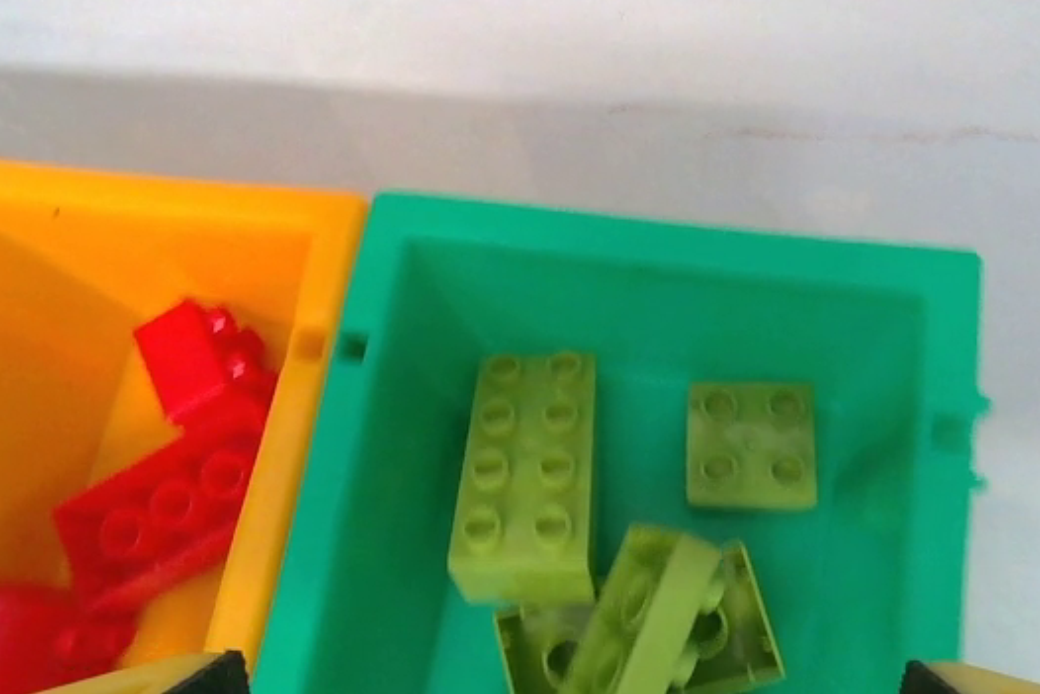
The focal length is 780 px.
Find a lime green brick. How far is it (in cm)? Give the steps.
Location: (522, 505)
Edge pixels: (521, 356), (521, 602)
Span in the image = 602 - 356 = 246 px
True span ≈ 6.1 cm
Depth = focal length * true span / span in the image = 780 * 6.1 / 246 = 19.3 cm
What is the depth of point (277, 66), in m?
0.273
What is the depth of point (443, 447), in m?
0.191
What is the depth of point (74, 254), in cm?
19.2
